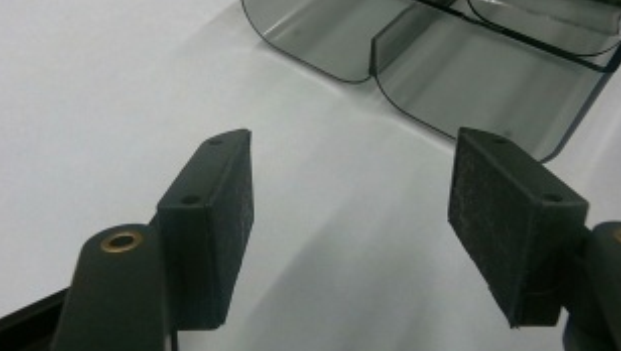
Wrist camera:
- Could you check if the spot at <269, 188> is closer to the camera than 200 mm?
- yes
- how far between the spot at <476, 190> and the spot at <3, 118>
No need to be exact.
- roughly 166 mm
- Which one is farther, camera-wise: the spot at <3, 118> or the spot at <101, 202>?
- the spot at <3, 118>
- Which is nearer to us in this shot, the spot at <619, 126> or the spot at <492, 29>?
- the spot at <492, 29>
- depth of the spot at <476, 190>
No need to be exact.
- roughly 88 mm
